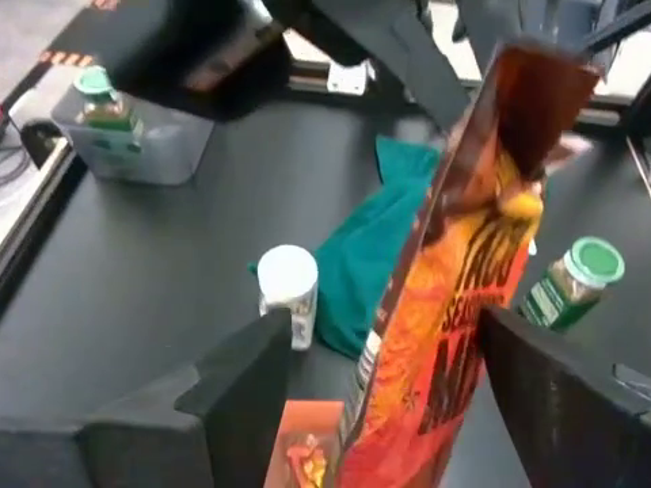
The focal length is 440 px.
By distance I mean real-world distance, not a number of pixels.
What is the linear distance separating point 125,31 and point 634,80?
826 mm

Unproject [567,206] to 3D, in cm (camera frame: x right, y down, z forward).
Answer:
(30.6, -4.7, 53.7)

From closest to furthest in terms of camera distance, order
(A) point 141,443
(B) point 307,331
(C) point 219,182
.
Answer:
(A) point 141,443, (B) point 307,331, (C) point 219,182

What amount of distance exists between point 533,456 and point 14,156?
2.071 meters

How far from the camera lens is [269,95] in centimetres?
17.6

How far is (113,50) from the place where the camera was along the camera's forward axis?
5.26 inches

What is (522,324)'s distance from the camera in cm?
9.1

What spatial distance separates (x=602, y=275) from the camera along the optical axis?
0.351 metres

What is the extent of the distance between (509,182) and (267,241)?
41.2 cm

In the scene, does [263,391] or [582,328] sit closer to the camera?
[263,391]

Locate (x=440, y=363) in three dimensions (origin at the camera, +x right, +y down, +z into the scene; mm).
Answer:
(25, 26, 95)

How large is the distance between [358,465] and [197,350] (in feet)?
1.136

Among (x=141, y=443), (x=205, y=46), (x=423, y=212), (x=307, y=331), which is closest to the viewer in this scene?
(x=141, y=443)

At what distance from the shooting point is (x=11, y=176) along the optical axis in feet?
5.427

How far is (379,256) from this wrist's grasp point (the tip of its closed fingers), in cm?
33.4

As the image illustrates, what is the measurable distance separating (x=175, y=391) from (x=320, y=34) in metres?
0.110

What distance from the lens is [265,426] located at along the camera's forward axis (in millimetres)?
83

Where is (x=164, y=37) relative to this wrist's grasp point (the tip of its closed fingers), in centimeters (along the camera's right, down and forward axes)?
(-6.2, -7.9, 2.0)

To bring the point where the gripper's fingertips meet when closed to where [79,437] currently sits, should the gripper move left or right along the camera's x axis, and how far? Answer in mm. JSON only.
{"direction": "left", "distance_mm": 35}

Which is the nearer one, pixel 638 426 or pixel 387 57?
pixel 638 426

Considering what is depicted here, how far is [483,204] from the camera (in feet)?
0.275

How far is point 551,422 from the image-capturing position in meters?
0.074

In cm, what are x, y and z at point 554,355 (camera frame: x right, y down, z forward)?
(4.0, 2.0, 7.5)

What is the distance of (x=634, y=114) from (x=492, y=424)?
0.508 metres

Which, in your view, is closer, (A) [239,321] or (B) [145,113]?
(A) [239,321]

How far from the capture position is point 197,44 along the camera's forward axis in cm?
14.3

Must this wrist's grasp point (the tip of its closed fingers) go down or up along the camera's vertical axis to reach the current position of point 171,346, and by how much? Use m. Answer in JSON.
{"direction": "down", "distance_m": 0.075}
